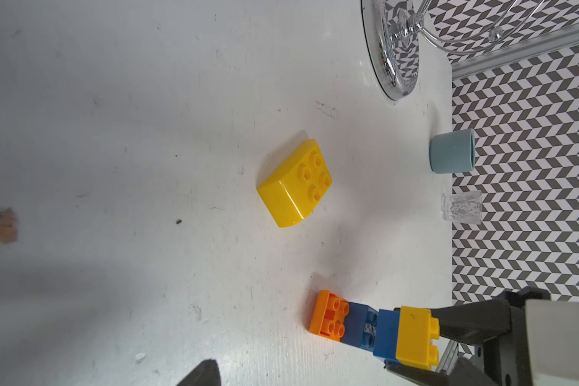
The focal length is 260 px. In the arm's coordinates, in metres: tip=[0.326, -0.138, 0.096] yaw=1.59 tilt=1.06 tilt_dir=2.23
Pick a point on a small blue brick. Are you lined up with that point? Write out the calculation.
Small blue brick: pixel (359, 322)
Going straight down, the gripper lands at: (201, 323)
Gap right in the image ≈ 0.120 m
Gap up in the image ≈ -0.022 m
Image right, in the arm's axes = (cos(yaw), sin(yaw)) = (cos(1.59), sin(1.59)) = (-0.019, 1.000)
Image up, in the arm's axes = (-sin(yaw), cos(yaw)) = (-1.000, -0.019)
Move = gap right * image right + gap up * image up = 0.120 * (-0.019, 1.000) + (-0.022) * (-1.000, -0.019) = (0.020, 0.120) m
Target = tip + move = (0.326, -0.138) + (0.020, 0.120) = (0.346, -0.018) m
Distance to move = sqrt(0.020^2 + 0.120^2) = 0.122 m
Lined up (within 0.02 m)? 0.122 >= 0.02, so no
